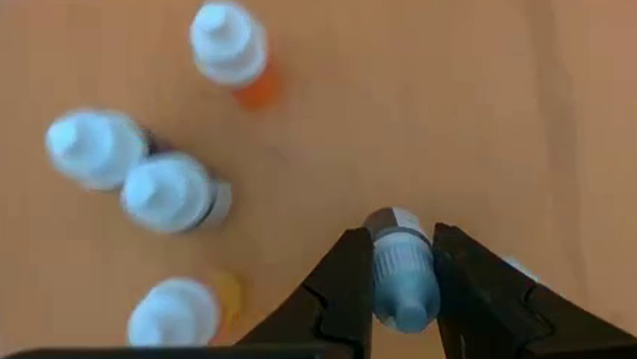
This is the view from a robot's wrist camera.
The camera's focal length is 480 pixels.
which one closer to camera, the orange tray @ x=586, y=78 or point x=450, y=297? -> The closer one is point x=450, y=297.
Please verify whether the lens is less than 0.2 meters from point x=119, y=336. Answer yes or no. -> Yes
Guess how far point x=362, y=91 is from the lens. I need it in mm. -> Maybe 150 millimeters.
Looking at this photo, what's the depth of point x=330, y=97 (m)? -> Maybe 0.150 meters.
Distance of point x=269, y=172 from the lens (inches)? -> It's 5.9 inches away.
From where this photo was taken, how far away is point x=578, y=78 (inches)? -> Estimated at 5.8 inches.
